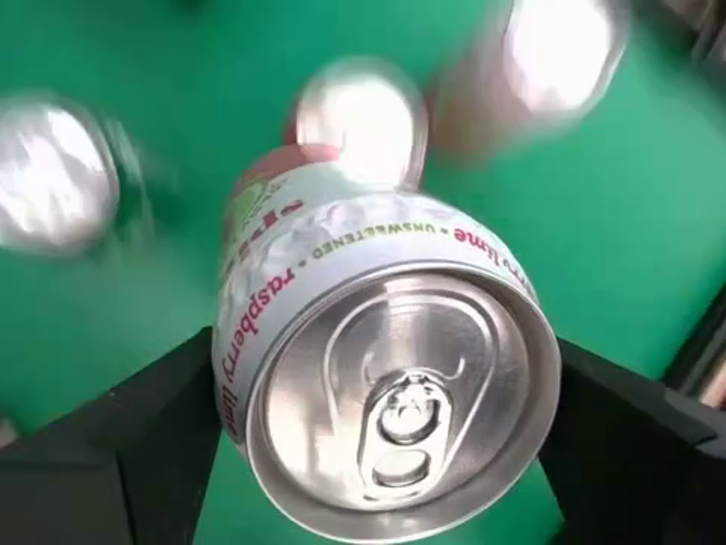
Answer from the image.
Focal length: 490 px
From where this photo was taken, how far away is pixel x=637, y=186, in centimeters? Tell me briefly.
From the lens, pixel x=637, y=186 is about 36.2 centimeters away.
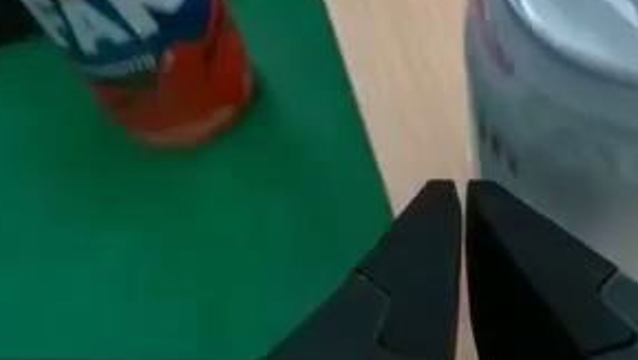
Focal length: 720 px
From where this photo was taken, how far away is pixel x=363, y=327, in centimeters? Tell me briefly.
From the lens, pixel x=363, y=327 is about 6.5 centimeters away.
